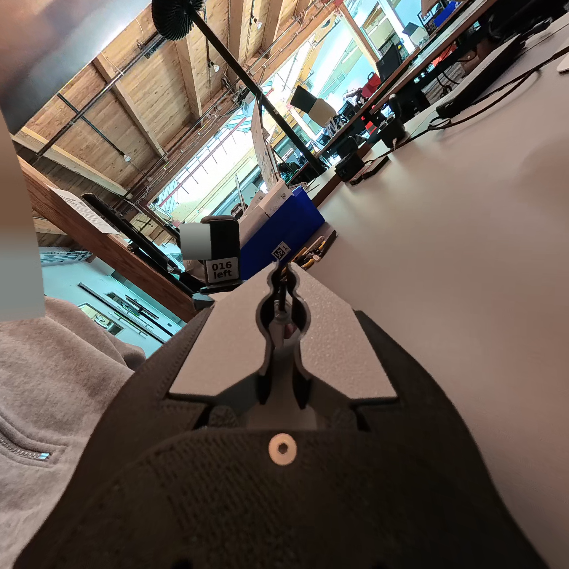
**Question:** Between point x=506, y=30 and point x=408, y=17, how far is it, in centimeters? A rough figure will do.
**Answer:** The real-world distance between point x=408, y=17 and point x=506, y=30 is approximately 573 centimeters.

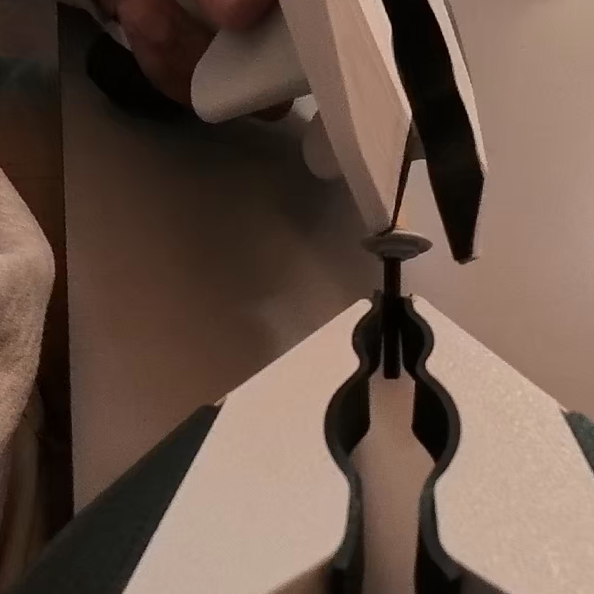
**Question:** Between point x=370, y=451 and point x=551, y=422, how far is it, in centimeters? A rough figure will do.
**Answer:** The real-world distance between point x=551, y=422 and point x=370, y=451 is approximately 9 centimeters.

